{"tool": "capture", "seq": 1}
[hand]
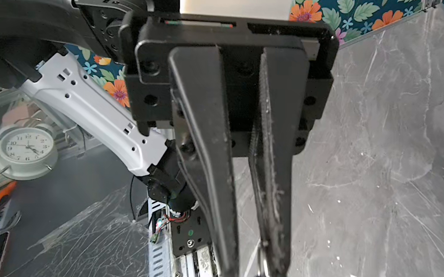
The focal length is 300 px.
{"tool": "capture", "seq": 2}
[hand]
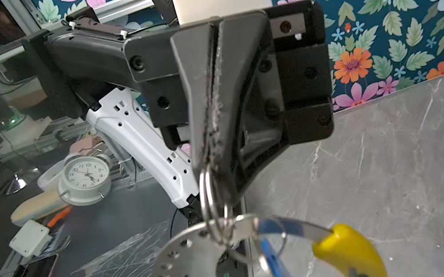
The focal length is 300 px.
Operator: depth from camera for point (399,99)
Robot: 0.682 m
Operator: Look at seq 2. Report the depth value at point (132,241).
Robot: 0.684 m
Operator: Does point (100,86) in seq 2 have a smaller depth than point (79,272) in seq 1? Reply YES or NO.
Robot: YES
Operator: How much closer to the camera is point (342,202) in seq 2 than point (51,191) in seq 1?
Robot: 0.217 m
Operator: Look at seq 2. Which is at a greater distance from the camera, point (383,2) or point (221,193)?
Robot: Point (383,2)
